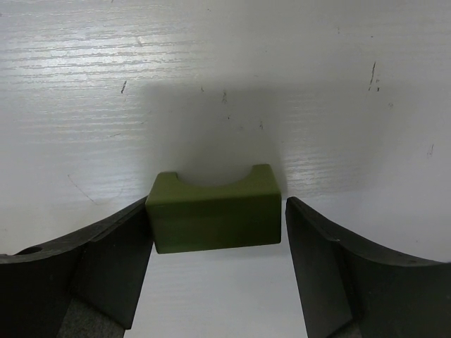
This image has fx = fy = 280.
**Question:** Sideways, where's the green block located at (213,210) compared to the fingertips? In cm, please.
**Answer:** 0.2 centimetres to the left

